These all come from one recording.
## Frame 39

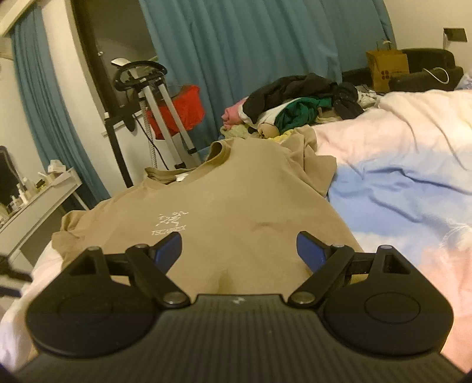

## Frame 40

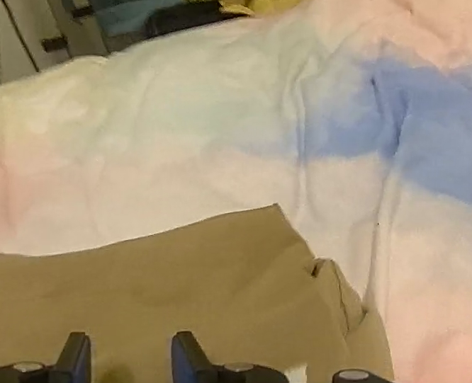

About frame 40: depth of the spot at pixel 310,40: 40.6 cm.
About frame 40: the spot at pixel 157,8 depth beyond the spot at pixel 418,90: 81.6 cm.
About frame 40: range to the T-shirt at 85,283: 21.5 cm.
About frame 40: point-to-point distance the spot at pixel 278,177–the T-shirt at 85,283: 12.6 cm.
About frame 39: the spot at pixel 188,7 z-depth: 105.8 cm.
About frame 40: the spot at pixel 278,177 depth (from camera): 29.3 cm.
